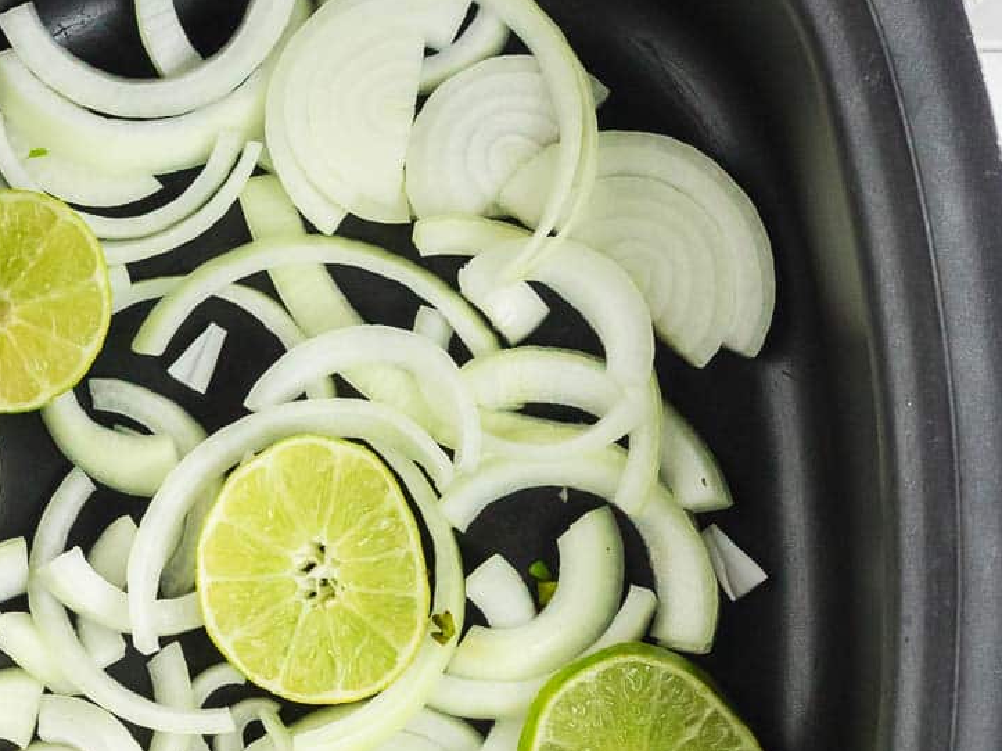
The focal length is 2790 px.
| breadth of the halved lime at column 313, row 571 | 4 cm. |
| camera depth of the halved lime at column 313, row 571 | 53 cm. |
